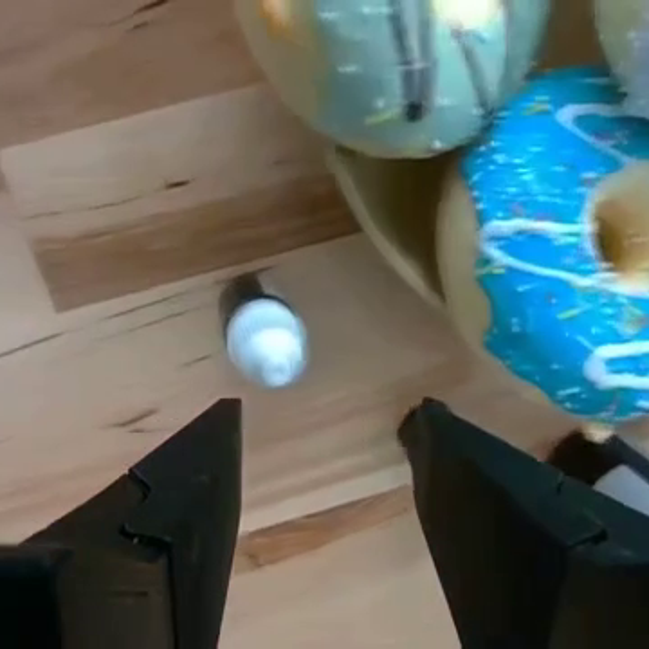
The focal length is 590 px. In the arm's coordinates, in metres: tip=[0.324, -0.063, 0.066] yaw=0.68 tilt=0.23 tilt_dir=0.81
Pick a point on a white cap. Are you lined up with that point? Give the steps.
White cap: pixel (267, 343)
Where the gripper would land: (307, 386)
Error right in the picture ≈ -0.008 m
Error up in the picture ≈ 0.009 m
Picture right, in the arm's axes = (cos(yaw), sin(yaw)) = (cos(0.68), sin(0.68)) = (0.778, 0.629)
Picture up, in the arm's axes = (-sin(yaw), cos(yaw)) = (-0.629, 0.778)
Move = error right × picture right + error up × picture up = -0.008 × (0.778, 0.629) + 0.009 × (-0.629, 0.778) = (-0.012, 0.002) m
New position = tip + move = (0.324, -0.063) + (-0.012, 0.002) = (0.312, -0.061) m
Length of the move = √((-0.012)² + 0.002²) = 0.012 m
Lined up (within 0.02 m)? 0.012 < 0.02, so yes
